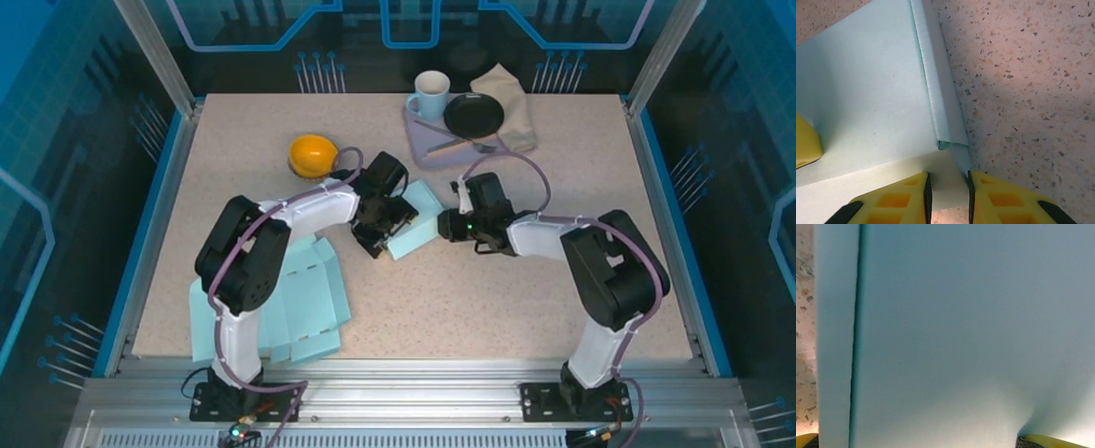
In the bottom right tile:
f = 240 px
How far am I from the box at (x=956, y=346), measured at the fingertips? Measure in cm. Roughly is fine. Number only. 5
